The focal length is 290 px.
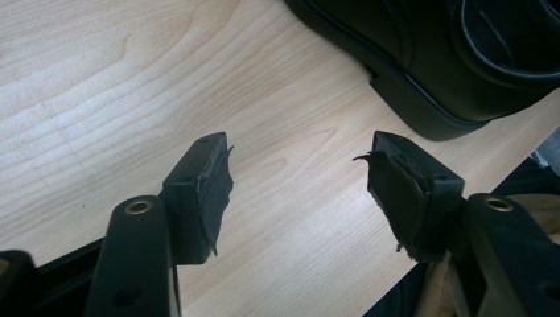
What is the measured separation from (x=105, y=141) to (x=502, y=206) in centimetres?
20.3

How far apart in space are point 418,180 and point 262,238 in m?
0.139

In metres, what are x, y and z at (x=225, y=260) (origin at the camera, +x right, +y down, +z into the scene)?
(-0.037, 0.068, 0.191)

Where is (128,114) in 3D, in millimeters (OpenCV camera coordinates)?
(-100, -29, 189)

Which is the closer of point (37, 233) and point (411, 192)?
point (411, 192)

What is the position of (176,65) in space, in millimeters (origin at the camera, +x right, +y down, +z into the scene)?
(-74, -66, 202)

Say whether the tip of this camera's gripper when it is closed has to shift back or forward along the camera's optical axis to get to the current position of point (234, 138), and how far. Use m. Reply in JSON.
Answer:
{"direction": "forward", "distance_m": 0.097}

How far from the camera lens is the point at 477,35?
0.167m

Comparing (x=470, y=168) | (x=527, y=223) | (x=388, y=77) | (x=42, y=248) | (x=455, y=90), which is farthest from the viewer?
(x=470, y=168)

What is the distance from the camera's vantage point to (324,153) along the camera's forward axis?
0.221 m

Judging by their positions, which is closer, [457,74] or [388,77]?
[457,74]

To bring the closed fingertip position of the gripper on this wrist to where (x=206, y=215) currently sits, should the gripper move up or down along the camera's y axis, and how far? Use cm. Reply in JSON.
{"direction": "down", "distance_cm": 2.1}

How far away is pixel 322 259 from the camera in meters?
0.209

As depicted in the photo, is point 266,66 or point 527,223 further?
point 266,66

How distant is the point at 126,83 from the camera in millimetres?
192

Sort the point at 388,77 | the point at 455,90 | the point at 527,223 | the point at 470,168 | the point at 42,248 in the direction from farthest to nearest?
the point at 470,168, the point at 388,77, the point at 455,90, the point at 42,248, the point at 527,223

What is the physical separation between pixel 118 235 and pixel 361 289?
19.5 cm

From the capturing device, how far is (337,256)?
0.696 ft

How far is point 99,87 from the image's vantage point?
0.187m

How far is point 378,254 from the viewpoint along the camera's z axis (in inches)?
8.71

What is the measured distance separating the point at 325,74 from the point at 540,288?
8.04 inches

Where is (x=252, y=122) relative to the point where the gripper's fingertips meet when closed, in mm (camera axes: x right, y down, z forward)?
(-25, -22, 103)

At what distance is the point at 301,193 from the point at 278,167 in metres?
0.026

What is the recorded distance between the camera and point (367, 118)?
0.776ft

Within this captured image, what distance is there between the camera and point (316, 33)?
236mm

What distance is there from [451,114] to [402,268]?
123mm

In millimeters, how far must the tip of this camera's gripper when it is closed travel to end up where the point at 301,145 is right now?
111
